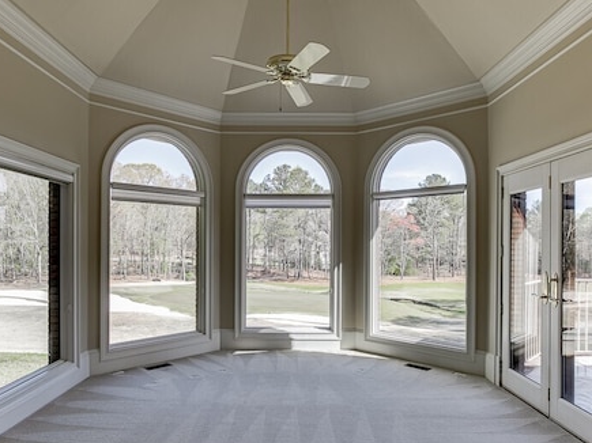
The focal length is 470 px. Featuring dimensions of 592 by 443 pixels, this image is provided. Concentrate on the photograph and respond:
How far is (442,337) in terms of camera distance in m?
5.28

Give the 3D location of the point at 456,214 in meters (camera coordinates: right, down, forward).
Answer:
(1.77, -0.07, 5.23)

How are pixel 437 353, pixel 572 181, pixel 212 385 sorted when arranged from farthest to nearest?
1. pixel 437 353
2. pixel 212 385
3. pixel 572 181

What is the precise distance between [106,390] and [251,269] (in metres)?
2.31

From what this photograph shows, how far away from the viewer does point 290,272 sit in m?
6.02

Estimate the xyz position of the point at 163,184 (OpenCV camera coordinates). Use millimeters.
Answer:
(-1530, -426, 5441)

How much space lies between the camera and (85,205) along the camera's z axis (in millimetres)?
4679

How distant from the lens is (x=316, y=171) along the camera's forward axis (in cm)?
603

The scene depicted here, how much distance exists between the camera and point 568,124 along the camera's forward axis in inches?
139

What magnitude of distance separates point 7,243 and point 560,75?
4.47m

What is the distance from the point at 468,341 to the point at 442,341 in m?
0.36

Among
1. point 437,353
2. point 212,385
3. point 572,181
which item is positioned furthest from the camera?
point 437,353

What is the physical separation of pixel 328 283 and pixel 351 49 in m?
2.77

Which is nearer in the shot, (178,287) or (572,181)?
(572,181)

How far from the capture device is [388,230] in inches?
227

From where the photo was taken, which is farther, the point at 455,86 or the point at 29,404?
the point at 455,86

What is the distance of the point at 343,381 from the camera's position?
4.56 metres

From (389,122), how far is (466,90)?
0.96 m

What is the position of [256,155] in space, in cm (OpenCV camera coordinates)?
(-50, -82, 596)

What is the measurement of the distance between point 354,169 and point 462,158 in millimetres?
1335

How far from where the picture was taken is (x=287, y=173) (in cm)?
604

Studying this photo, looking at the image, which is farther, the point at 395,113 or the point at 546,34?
the point at 395,113

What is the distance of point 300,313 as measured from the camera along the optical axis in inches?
237
